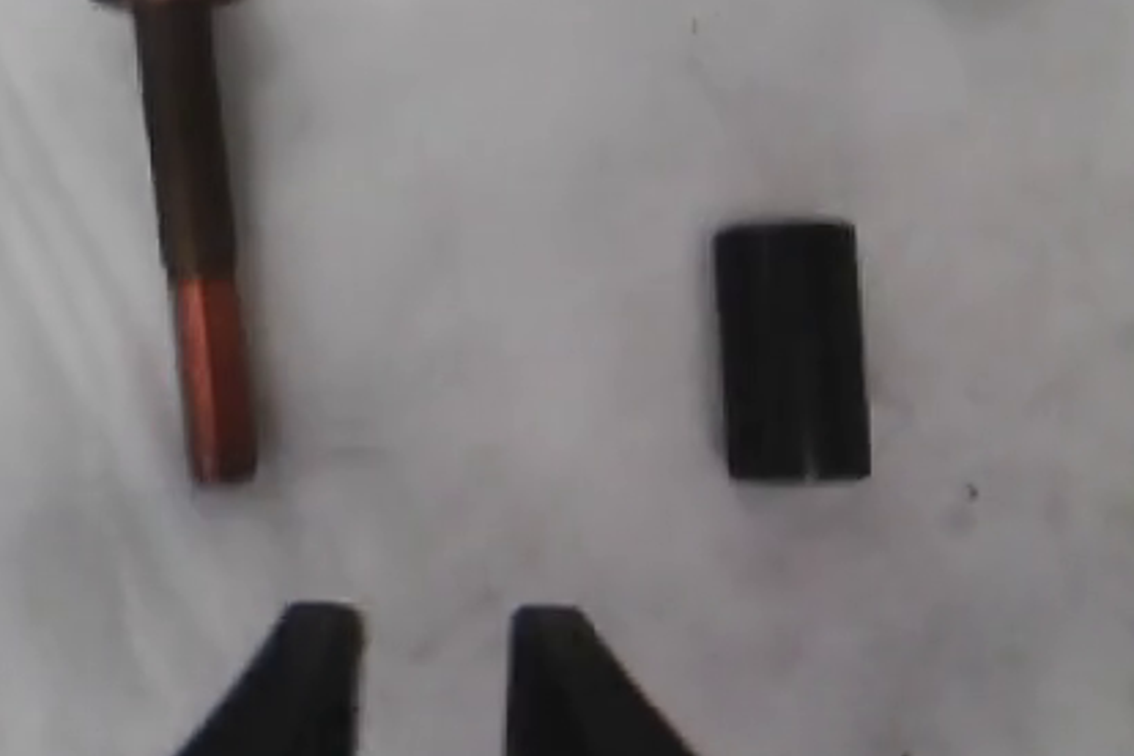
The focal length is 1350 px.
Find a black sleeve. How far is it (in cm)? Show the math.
Pixel: (795, 354)
Edges: (783, 223), (799, 480)
Size in the image = sqrt((799 - 783)^2 + (480 - 223)^2) = 257 px
Actual size ≈ 3.2 cm
Depth = focal length * actual size / size in the image = 1350 * 3.2 / 257 = 16.8 cm
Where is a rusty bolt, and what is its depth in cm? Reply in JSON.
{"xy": [193, 195], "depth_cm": 16.9}
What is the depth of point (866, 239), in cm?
18.5
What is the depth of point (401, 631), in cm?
17.7
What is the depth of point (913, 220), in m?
0.185
